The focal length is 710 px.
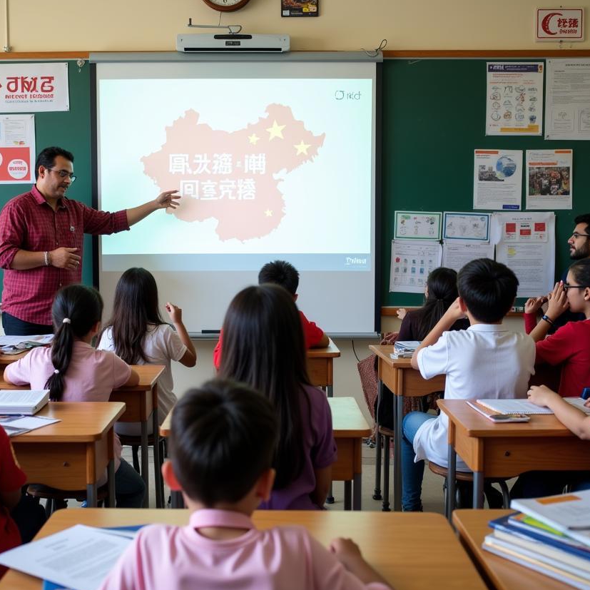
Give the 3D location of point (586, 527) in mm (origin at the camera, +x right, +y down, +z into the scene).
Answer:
(490, 391, 1215)

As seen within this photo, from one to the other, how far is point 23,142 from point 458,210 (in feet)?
9.10

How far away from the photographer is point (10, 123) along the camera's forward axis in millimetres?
4394

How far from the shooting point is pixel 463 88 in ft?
14.8

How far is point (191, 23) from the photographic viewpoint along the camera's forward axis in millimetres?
4398

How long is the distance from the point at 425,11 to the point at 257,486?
4.06m

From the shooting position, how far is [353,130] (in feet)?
14.8

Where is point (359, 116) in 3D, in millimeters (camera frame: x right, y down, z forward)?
(405, -1116, 4494)

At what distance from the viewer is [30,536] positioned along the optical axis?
2141 mm

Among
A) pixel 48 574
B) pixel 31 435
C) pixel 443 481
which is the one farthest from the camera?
pixel 443 481

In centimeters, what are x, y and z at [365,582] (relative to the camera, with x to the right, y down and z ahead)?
(11, 45, 112)

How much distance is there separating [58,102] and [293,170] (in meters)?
1.53

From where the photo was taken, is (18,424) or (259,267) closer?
(18,424)

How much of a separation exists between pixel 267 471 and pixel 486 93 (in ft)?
12.9

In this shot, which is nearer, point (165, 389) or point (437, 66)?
point (165, 389)

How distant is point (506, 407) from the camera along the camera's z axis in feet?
7.62

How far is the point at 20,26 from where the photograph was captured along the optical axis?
439 cm

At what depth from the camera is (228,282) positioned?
14.9 ft

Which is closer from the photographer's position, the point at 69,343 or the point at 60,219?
the point at 69,343

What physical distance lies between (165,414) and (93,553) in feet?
6.46

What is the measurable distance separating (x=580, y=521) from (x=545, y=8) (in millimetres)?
4053

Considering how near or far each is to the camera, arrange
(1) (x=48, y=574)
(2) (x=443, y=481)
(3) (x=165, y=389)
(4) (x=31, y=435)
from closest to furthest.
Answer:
(1) (x=48, y=574) → (4) (x=31, y=435) → (3) (x=165, y=389) → (2) (x=443, y=481)

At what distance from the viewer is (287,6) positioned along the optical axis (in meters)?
4.40
